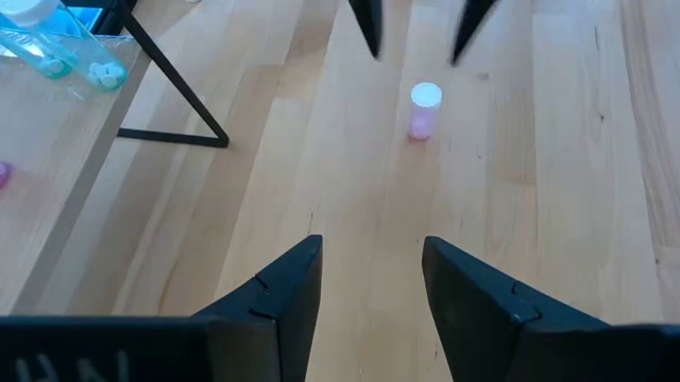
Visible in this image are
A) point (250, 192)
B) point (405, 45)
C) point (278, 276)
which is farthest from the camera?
point (405, 45)

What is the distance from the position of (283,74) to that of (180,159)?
153 millimetres

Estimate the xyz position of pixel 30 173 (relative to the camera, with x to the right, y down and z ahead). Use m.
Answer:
(-0.192, -0.013, 0.208)

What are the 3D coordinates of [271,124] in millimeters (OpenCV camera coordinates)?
(-80, -77, 383)

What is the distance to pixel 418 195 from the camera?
33.4 centimetres

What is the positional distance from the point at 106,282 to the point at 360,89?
0.328 m

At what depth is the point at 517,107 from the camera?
1.183ft

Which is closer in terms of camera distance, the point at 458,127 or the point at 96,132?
the point at 96,132

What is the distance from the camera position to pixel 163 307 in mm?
317

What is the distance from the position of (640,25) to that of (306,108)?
0.389 metres

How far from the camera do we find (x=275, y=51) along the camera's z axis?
423 mm

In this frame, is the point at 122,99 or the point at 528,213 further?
the point at 528,213

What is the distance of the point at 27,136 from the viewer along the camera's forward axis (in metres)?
0.220

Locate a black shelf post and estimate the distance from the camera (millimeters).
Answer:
[170, 73], 270 millimeters

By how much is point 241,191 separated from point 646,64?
0.453 m

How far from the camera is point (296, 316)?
7.2 cm

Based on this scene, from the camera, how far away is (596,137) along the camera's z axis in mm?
340

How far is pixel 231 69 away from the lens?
41.9 cm
